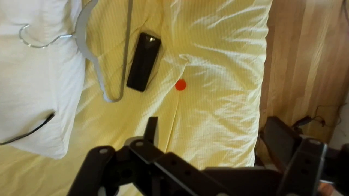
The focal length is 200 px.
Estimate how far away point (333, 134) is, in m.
1.890
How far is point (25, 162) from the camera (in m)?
0.756
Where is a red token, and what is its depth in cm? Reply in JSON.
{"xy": [180, 85], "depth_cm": 57.1}
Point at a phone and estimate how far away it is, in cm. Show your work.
Pixel: (144, 62)
Opposite edges: (135, 89), (151, 35)
Size in pixels = sqrt((151 - 135)^2 + (89 - 35)^2) = 56 px
Physical size: about 15.8 cm
Distance = focal length * physical size / size in pixels = 200 * 15.8 / 56 = 56.4 cm
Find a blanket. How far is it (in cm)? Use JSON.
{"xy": [218, 108], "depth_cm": 61.3}
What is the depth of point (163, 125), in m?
0.645
